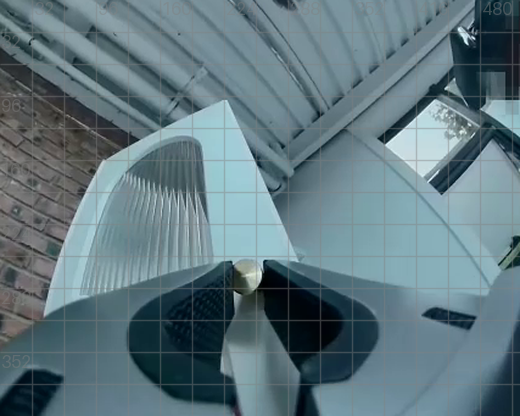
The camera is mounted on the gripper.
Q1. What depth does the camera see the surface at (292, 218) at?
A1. I'd say 5.1 feet.

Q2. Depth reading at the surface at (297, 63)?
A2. Close to 3.7 feet.

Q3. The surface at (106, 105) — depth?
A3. Estimated at 2.3 feet.

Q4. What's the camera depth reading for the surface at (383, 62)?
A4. Close to 4.0 feet.

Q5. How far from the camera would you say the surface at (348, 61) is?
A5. Depth: 3.9 feet.

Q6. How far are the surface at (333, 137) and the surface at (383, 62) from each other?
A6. ~2.9 feet

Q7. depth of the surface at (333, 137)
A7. I'd say 5.0 feet.

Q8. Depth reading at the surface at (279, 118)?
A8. It's 4.8 feet away.

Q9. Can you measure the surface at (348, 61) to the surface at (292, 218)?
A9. Best guess: 4.7 feet.

